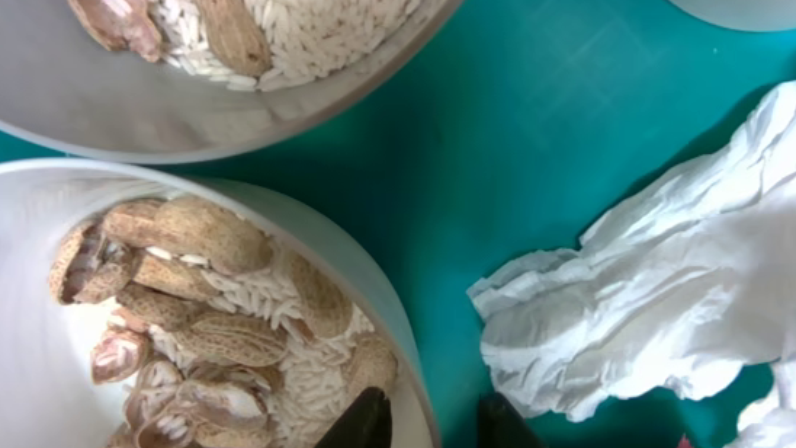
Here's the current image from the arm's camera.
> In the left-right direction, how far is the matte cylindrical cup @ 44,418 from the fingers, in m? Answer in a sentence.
Lining my fingers up with the matte cylindrical cup @ 44,418 takes a sideways move of 0.101 m to the left.
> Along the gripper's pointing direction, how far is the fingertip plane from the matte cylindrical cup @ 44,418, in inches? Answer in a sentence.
In the pointing direction, the distance still to close between the jaws and the matte cylindrical cup @ 44,418 is 0.7 in.
